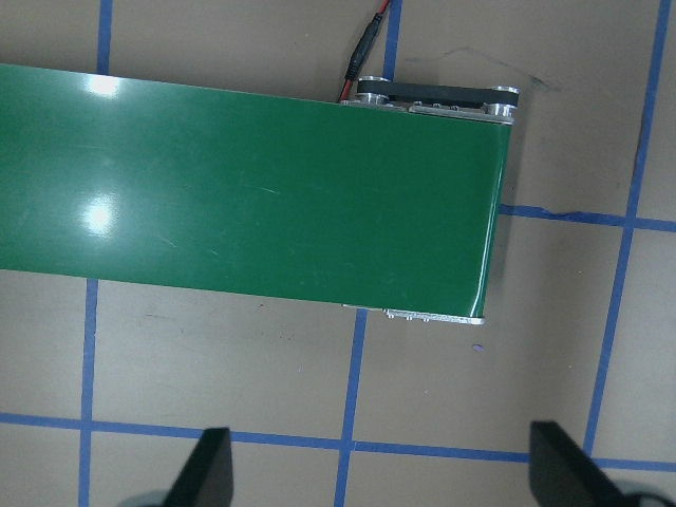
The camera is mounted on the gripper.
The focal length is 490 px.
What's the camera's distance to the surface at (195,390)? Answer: 45.2 cm.
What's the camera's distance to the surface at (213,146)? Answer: 36.0 cm.
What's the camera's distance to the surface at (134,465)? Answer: 46.1 cm.
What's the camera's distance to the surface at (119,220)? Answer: 36.4 cm.
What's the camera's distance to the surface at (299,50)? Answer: 41.1 cm.
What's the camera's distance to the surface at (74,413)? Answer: 45.1 cm.
